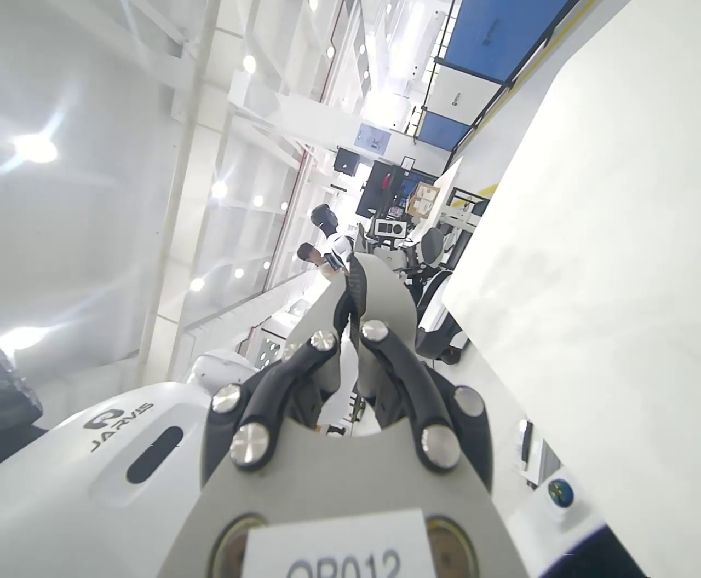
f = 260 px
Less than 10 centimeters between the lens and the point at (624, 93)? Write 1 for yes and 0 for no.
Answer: 0
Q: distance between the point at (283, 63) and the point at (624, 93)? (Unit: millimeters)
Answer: 6974 millimeters
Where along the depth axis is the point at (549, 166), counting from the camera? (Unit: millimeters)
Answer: 425 millimeters
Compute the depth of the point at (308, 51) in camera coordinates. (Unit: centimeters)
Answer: 580.6 centimeters
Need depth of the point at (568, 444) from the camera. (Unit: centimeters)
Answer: 21.1 centimeters
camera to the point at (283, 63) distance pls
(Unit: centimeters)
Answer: 538.3 centimeters
